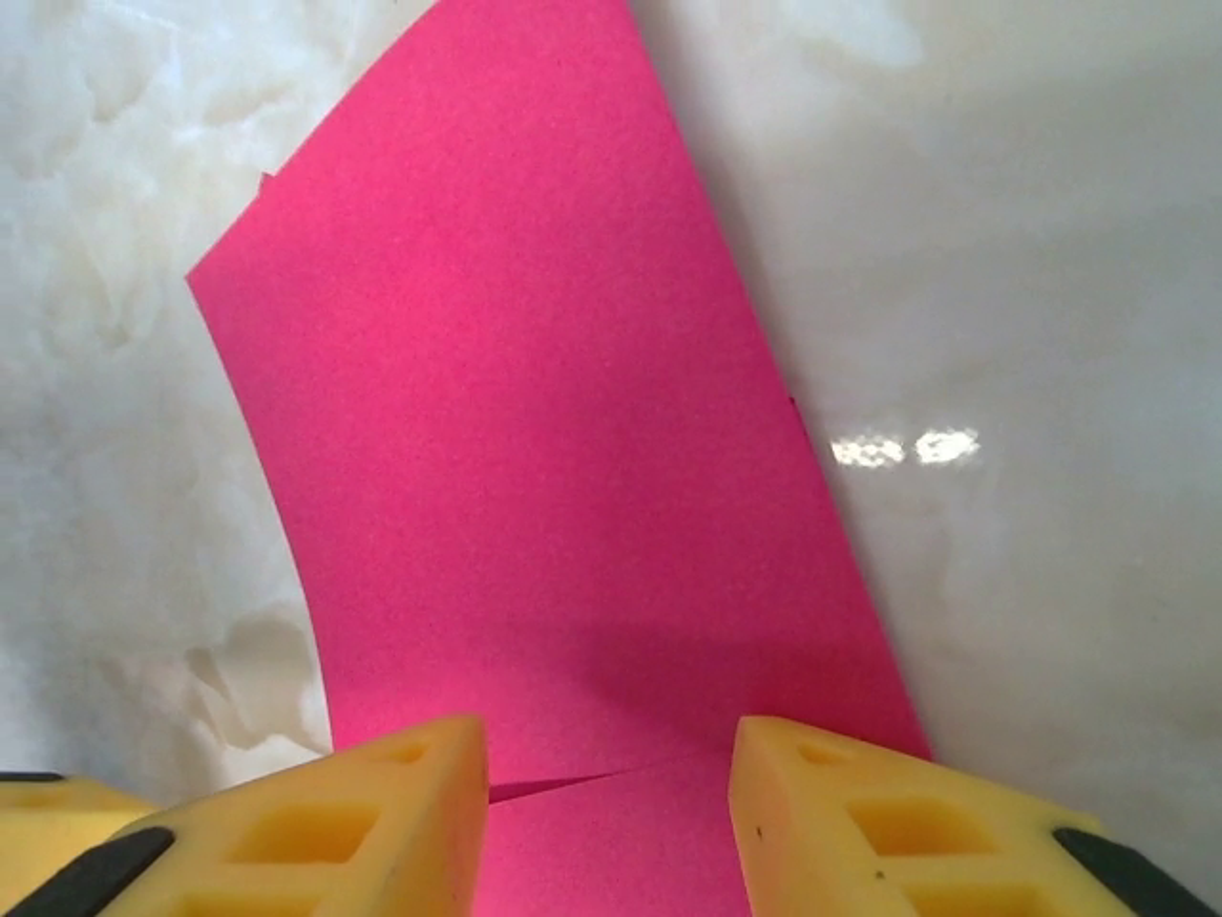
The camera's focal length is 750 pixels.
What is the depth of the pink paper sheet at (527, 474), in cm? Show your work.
Real span ~ 10.5 cm
Endpoints: (372, 70), (639, 764)
Span in the image = sqrt((639 - 372)**2 + (764 - 70)**2) = 744 px
Distance from the camera = focal length * real span / span in the image = 750 * 10.5 / 744 = 10.6 cm
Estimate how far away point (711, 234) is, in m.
0.087
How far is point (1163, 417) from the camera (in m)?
0.070
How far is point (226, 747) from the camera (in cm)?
14.9
